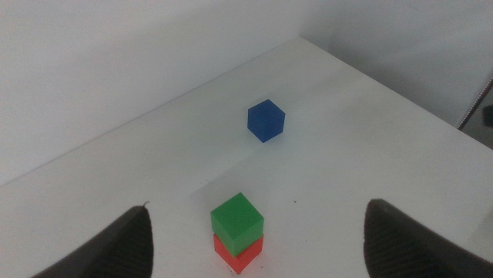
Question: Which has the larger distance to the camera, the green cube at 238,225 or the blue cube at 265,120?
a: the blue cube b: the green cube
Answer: a

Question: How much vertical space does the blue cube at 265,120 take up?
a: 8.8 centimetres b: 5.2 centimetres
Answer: b

